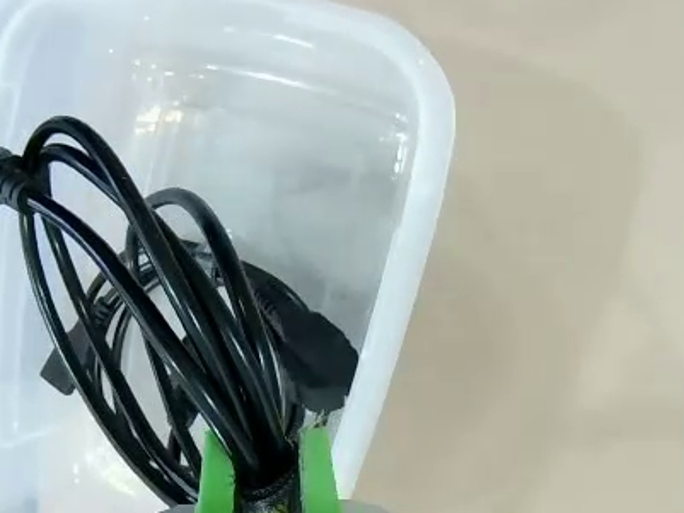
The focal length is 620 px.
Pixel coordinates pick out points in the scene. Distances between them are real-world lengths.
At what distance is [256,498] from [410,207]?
0.100 meters

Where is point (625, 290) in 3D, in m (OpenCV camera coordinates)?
(0.141, 0.014, 0.286)

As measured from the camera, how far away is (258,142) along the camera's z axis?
0.315 m

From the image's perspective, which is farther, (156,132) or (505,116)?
(156,132)

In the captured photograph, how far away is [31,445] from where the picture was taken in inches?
13.38

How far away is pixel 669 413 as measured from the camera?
0.940ft

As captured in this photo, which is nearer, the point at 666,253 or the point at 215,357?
the point at 215,357

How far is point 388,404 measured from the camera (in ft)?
1.075

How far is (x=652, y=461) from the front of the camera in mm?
291

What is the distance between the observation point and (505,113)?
11.40 inches

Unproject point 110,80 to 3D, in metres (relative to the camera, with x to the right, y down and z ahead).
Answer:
(-0.124, -0.098, 0.312)

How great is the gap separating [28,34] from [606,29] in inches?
10.58

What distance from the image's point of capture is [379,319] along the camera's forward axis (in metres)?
0.204

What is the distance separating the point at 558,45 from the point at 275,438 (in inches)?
9.24

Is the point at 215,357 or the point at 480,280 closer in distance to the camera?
the point at 215,357

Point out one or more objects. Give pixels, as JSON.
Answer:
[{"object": "tied black power cable", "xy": [171, 300]}, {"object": "clear plastic bin", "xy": [427, 113]}]

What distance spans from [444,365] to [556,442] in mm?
74

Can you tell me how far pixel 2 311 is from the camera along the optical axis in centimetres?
29.1
